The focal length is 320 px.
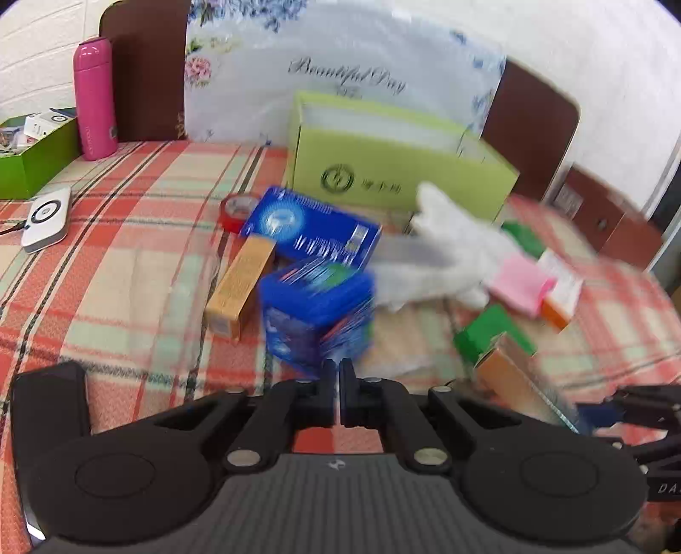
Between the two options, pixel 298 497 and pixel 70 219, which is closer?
pixel 298 497

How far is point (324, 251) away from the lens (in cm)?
24.9

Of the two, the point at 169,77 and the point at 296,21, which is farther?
the point at 169,77

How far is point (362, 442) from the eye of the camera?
180mm

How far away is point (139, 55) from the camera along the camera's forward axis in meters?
0.306

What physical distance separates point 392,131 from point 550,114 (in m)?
0.320

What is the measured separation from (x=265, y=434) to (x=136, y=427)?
0.113ft

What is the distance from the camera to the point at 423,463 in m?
0.057

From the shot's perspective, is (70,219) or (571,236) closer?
(70,219)

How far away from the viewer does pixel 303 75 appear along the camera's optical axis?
37.6cm

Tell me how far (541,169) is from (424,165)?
14.66 inches

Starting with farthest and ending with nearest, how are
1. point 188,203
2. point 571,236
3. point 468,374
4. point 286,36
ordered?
point 571,236 > point 286,36 > point 188,203 > point 468,374

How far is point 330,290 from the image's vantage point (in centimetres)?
17.2

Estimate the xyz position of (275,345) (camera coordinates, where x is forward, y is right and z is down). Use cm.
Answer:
(18.7, -3.7, 3.4)

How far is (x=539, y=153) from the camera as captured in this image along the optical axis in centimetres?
47.3

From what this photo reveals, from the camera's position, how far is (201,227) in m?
0.283

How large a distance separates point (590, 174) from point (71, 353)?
91.6cm

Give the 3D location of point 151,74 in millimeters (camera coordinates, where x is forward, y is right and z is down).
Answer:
(335, -279, -323)

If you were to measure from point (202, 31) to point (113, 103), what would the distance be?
174mm

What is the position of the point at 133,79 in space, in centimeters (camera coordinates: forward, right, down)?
(33.1, -31.2, -32.3)

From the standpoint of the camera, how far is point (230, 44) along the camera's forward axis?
32.5 cm

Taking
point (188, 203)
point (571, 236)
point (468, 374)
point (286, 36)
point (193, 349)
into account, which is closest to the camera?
point (193, 349)

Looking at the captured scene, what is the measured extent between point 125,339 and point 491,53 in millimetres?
586
